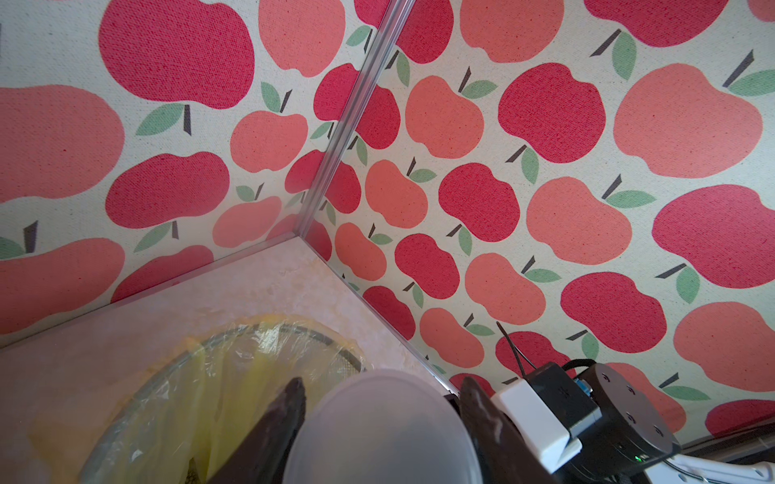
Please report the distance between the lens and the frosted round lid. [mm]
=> 74 millimeters.
